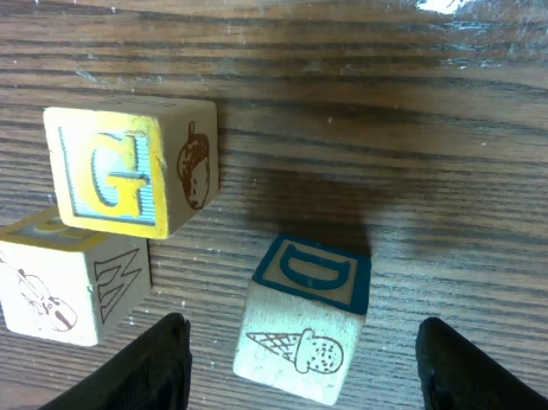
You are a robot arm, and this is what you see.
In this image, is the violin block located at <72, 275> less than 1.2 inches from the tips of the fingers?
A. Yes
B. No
B
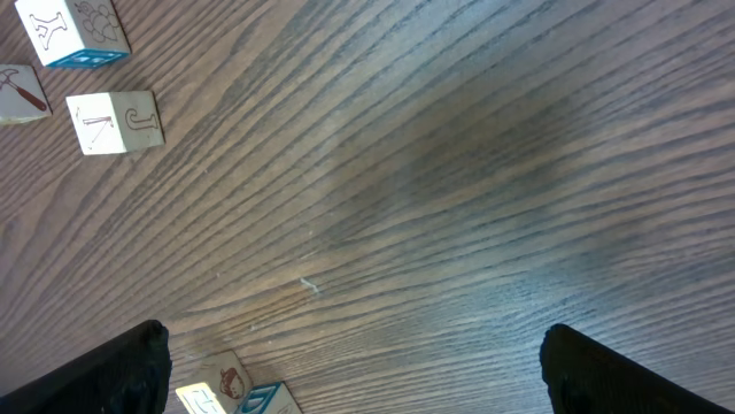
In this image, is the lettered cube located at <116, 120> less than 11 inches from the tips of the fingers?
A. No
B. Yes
B
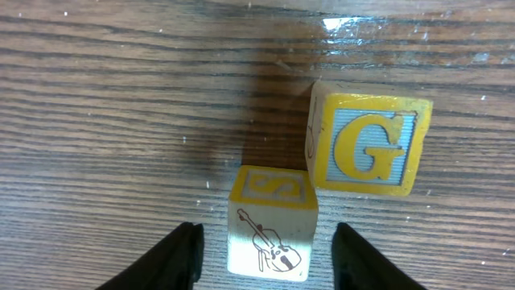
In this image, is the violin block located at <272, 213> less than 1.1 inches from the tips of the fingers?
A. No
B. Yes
B
